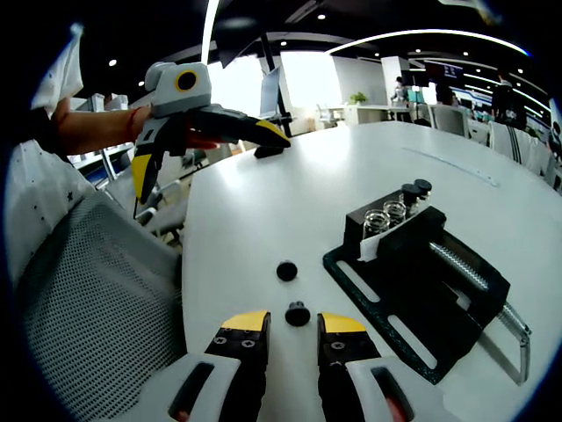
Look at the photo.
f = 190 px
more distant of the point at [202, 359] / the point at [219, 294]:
The point at [219, 294].
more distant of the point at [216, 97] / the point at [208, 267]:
The point at [216, 97].
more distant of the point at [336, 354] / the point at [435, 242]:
The point at [435, 242].
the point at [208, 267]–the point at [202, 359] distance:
157 millimetres.
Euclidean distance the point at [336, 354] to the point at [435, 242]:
123 millimetres.
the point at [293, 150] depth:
542 millimetres.
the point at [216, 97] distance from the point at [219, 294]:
4520 millimetres.
